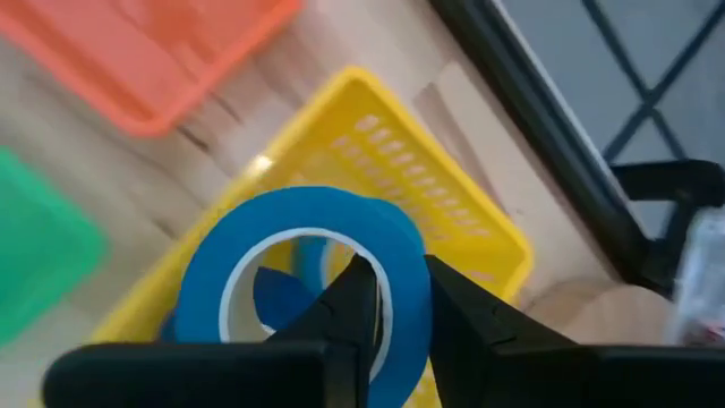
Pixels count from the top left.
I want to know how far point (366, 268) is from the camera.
0.092 metres
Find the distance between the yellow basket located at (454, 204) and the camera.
0.160 metres
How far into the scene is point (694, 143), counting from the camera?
1.690 metres
